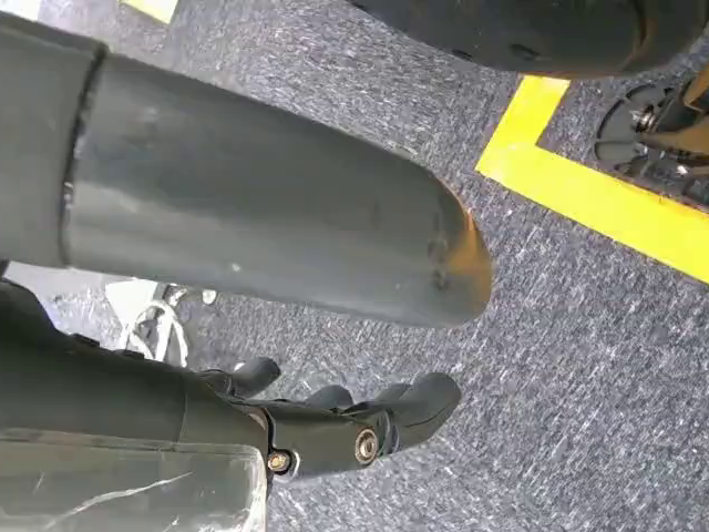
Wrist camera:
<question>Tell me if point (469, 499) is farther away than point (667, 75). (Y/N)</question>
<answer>Y</answer>
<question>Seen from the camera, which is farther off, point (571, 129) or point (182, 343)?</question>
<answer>Point (182, 343)</answer>
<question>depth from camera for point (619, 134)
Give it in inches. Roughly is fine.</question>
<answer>About 21 inches</answer>
